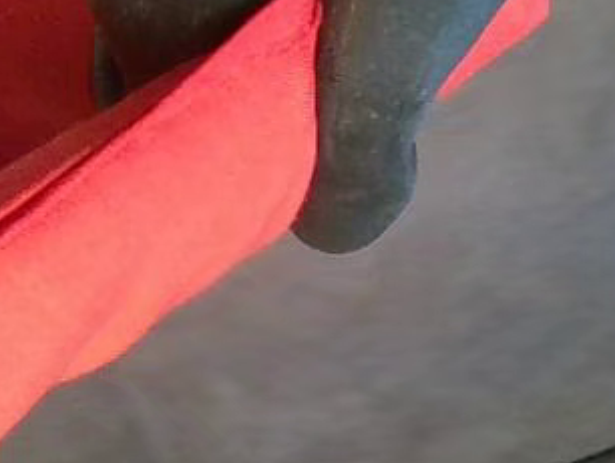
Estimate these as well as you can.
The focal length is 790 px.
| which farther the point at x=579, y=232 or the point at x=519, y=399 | The point at x=519, y=399. |
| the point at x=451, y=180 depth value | 398 mm. |
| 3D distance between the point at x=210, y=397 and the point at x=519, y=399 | 205 mm. |
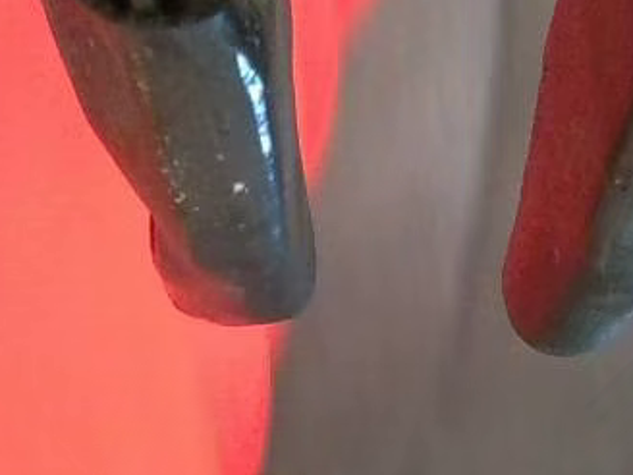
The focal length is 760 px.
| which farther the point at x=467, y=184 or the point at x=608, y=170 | The point at x=467, y=184. |
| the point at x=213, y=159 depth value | 64 mm. |
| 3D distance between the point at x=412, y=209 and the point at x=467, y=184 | 39 mm. |
